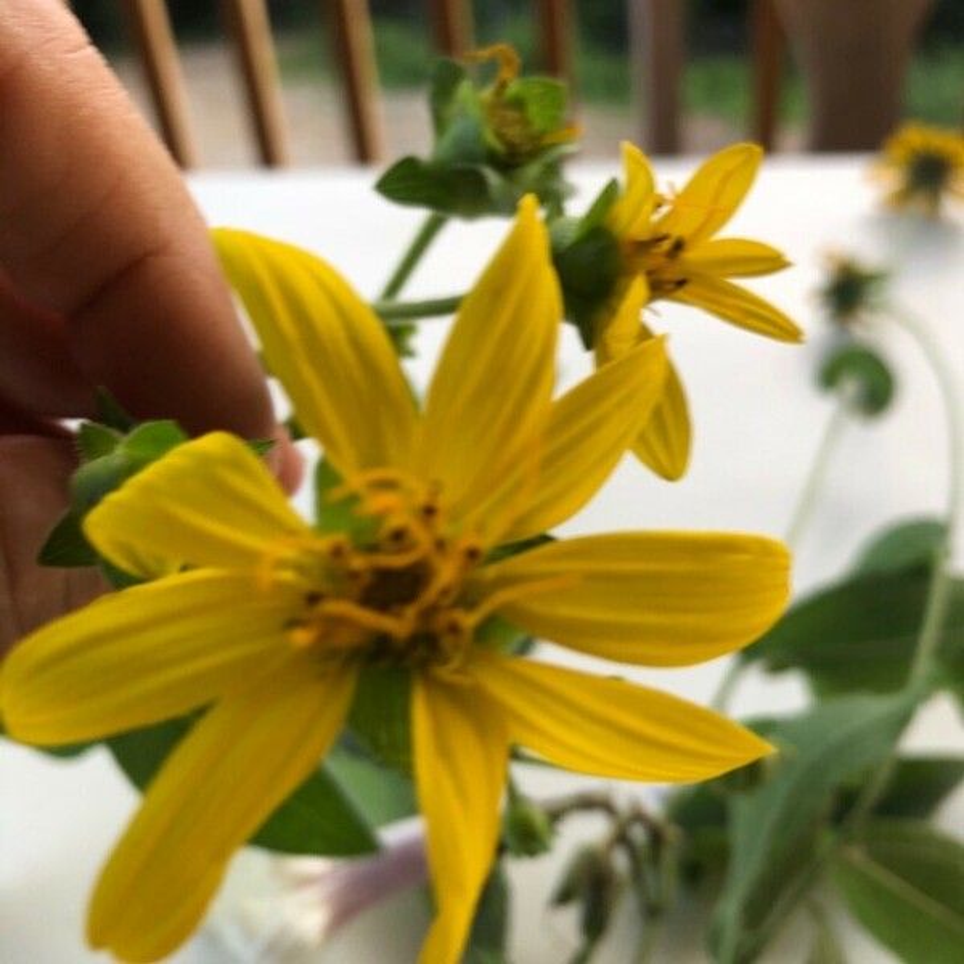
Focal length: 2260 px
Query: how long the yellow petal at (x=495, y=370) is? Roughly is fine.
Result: 2 cm
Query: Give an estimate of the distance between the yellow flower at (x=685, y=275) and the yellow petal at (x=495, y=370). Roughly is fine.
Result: 3 cm
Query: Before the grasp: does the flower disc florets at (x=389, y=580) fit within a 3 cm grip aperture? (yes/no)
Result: yes
